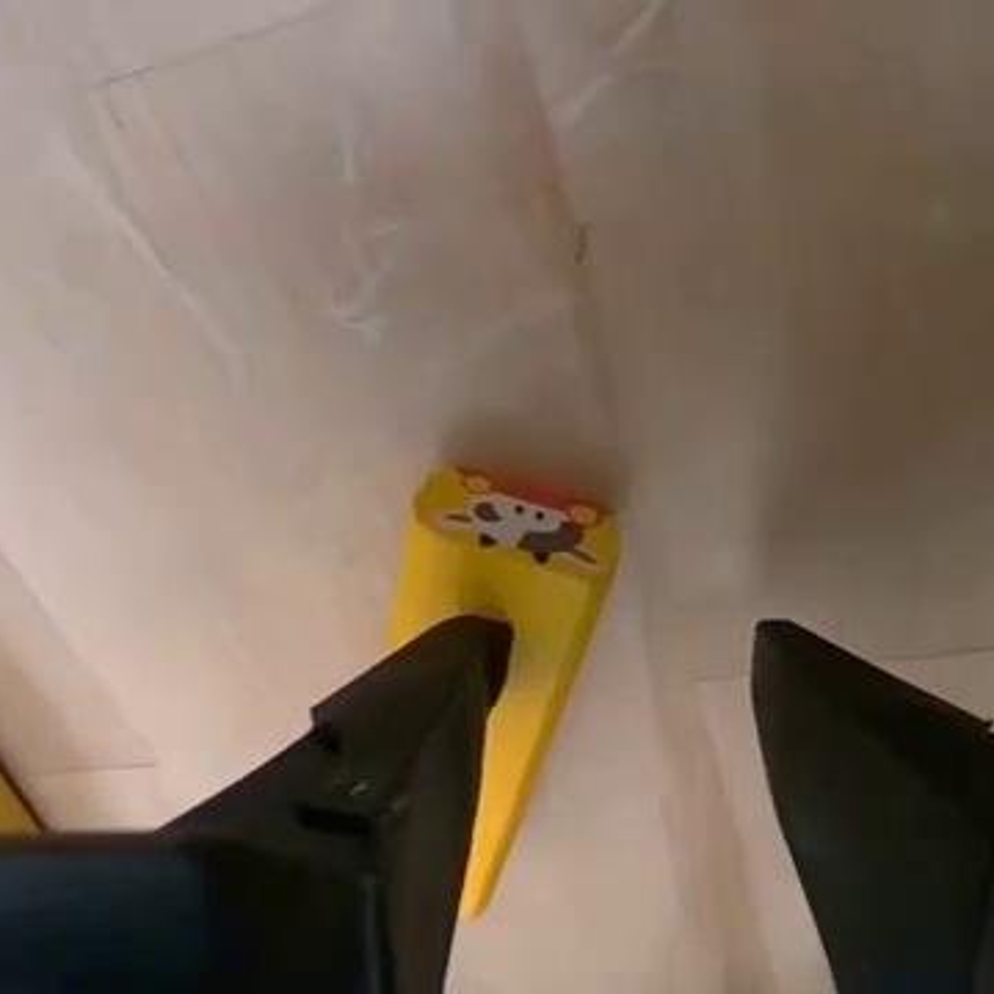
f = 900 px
**Question:** Estimate the sideways and vertical offset of the yellow block at (520, 619) from the gripper's line of sight. Use m. Number only. Count right and down as positive.
**Answer:** [-0.015, -0.007]

**Question:** Compute the depth of the yellow block at (520, 619) in camera coordinates. Use m. Number only.
**Answer:** 0.105

